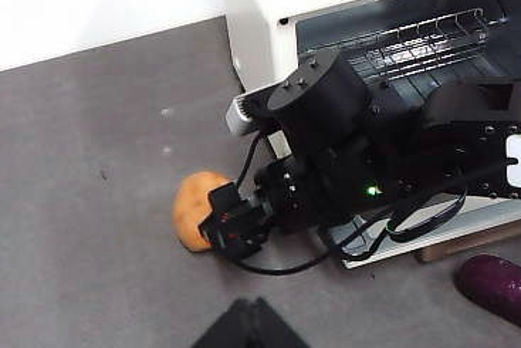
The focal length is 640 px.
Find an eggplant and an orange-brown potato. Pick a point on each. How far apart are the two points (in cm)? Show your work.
Eggplant: pixel (491, 281), depth ~ 52.7 cm
Orange-brown potato: pixel (189, 206), depth ~ 61.2 cm
Difference in the image plane ~ 26.1 cm
Depth difference = 61.2 - 52.7 = 8.5 cm
Straight-line distance = sqrt(difference in the image plane**2 + depth difference**2) = sqrt(26.1**2 + 8.5**2) = 27.4 cm
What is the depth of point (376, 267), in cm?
58.7
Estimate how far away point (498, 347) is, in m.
0.519
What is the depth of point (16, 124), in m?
0.801
